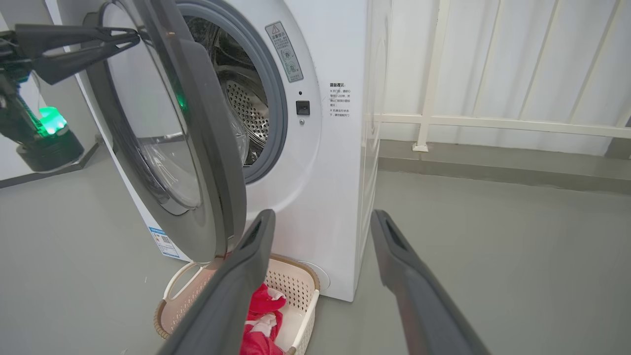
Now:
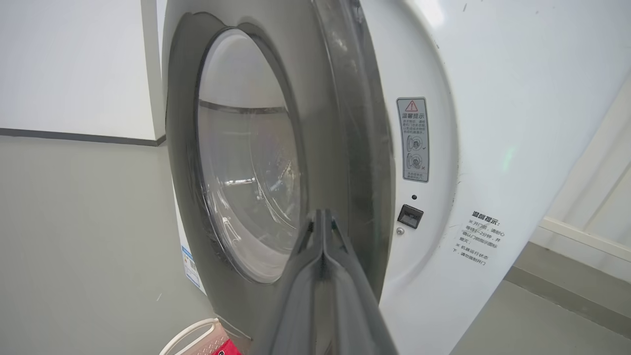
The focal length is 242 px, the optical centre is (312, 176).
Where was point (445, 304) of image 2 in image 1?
[339, 154]
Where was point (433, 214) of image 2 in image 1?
[314, 99]
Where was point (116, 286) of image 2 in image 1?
[99, 288]
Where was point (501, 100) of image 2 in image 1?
[316, 6]
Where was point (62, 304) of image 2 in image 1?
[53, 318]
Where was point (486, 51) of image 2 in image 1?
out of view
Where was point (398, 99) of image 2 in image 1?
[265, 27]
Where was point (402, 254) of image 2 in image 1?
[308, 137]
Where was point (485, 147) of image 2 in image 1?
[319, 38]
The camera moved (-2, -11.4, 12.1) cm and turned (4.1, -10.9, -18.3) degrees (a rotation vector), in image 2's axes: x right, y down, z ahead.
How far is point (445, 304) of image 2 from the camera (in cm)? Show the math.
Match in image 1: (339, 154)
Lens distortion: small
Without the rotation = (339, 154) rotated by (-4.1, 10.9, 18.3) degrees = (389, 188)
Disparity in y = 188 - 304 = -116 px
Pixels from centre = 188 - 176 = 12 px
Depth = (focal length * move down - pixels from centre * move ahead) / disparity = (242 * (-11.4) - 12 * 12.1) / (-116) = (-2758.8 - 145.2) / (-116) = -2904 / (-116) = 25.0 cm
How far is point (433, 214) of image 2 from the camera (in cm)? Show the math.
Match in image 1: (314, 99)
Lens distortion: small
Without the rotation = (314, 99) rotated by (-4.1, 10.9, 18.3) degrees = (381, 127)
Disparity in y = 127 - 214 = -87 px
Pixels from centre = 127 - 176 = -49 px
Depth = (focal length * move down - pixels from centre * move ahead) / disparity = (242 * (-11.4) - (-49) * 12.1) / (-87) = (-2758.8 - (-592.9)) / (-87) = -2165.9 / (-87) = 24.9 cm
